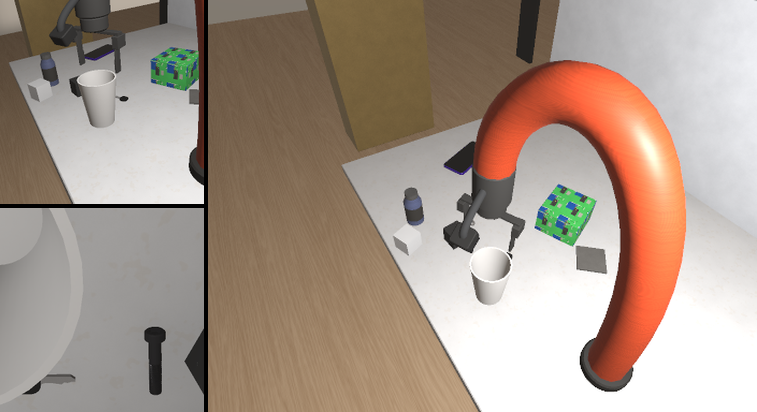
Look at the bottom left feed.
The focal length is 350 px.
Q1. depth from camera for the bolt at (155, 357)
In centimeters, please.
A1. 21.3

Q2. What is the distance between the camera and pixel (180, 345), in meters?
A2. 0.223

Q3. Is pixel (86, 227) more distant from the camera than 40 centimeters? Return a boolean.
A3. false

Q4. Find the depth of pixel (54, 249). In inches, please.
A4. 4.9

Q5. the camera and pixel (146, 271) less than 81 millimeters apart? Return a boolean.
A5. false

